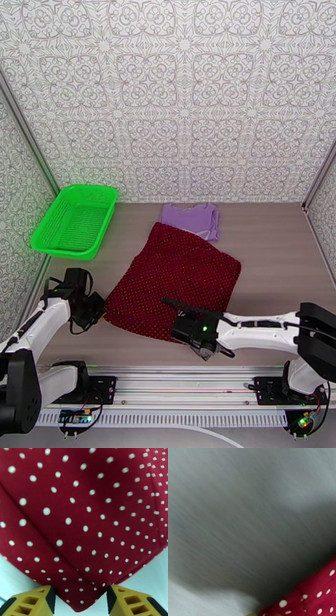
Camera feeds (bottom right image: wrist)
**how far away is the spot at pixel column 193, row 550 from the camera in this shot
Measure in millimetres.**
85 mm.

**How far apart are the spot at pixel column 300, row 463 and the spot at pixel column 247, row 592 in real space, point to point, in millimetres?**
Roughly 69 mm in a straight line.

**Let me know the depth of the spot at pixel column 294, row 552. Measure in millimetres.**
Roughly 101 mm.

